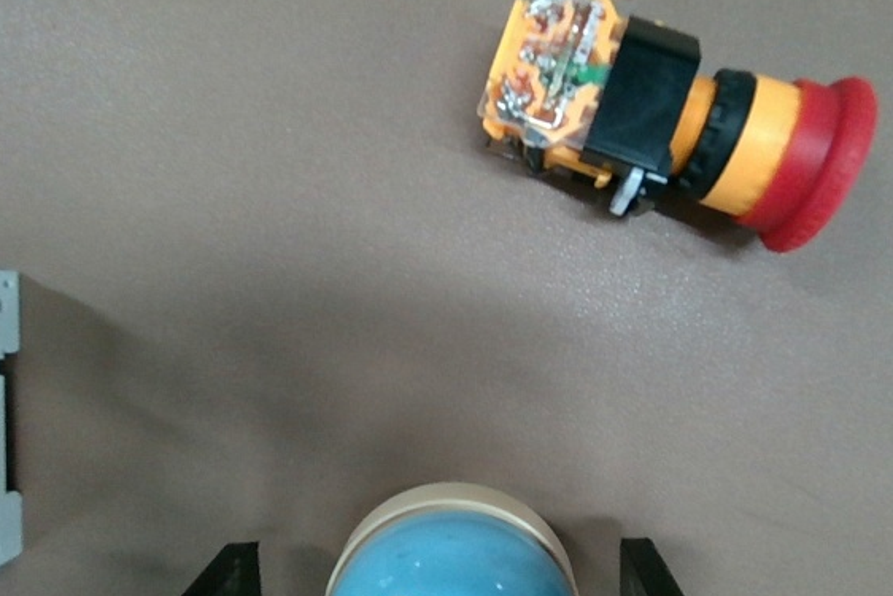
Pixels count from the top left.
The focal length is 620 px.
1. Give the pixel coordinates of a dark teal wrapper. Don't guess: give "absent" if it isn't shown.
absent
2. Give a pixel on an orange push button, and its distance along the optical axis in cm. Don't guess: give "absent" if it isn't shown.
[684, 112], 12.7 cm
